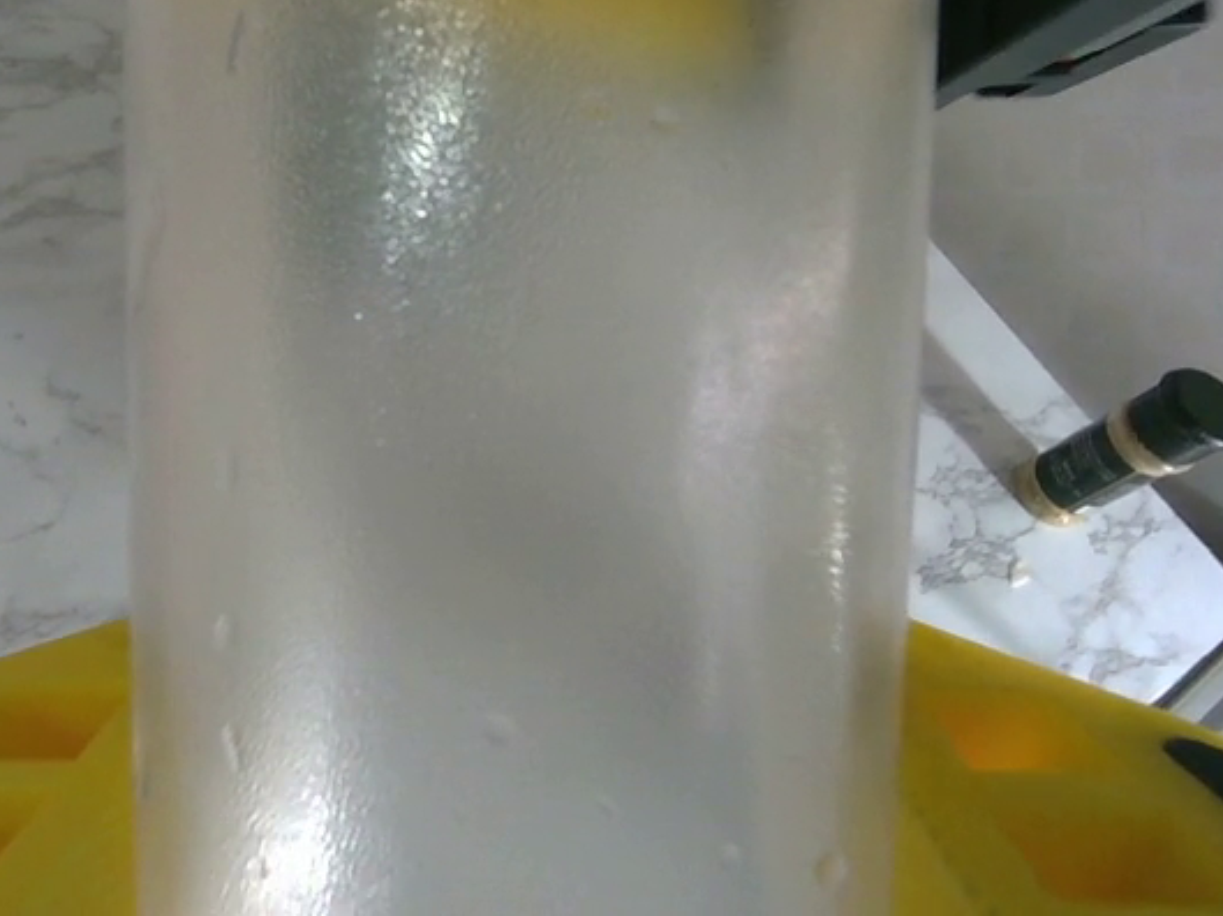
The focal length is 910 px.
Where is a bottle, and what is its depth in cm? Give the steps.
Position in the image: (1187, 417)
Edge pixels: (1112, 415), (1145, 484)
Size in pixels = sqrt((1145 - 1112)**2 + (484 - 415)**2) = 76 px
Physical size ~ 3.6 cm
Depth = focal length * physical size / size in pixels = 910 * 3.6 / 76 = 43.1 cm
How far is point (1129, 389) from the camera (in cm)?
57.1
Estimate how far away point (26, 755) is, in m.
0.064
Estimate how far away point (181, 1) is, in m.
0.054
